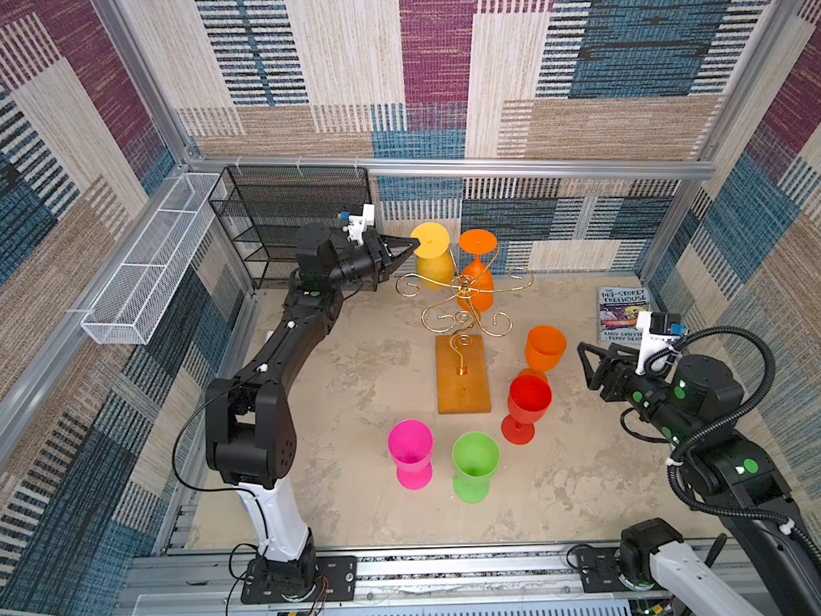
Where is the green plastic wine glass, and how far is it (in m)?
(476, 456), 0.811 m
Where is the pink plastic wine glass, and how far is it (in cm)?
(411, 442), 81.1 cm
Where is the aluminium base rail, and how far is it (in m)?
(520, 591), 0.742 m
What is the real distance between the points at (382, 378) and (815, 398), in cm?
84.8
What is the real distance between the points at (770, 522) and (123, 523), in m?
0.99
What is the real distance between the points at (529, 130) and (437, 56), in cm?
26.1
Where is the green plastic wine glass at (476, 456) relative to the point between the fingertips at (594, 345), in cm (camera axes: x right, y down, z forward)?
-18.4, 22.5, 12.1
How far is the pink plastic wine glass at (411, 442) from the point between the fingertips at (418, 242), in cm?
38.8
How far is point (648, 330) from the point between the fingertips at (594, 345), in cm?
11.5
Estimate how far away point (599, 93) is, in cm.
86.9
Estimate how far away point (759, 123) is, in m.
0.83
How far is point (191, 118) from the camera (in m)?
0.89
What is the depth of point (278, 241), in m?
1.17
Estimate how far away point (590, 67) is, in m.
0.83
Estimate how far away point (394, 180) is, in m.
1.03
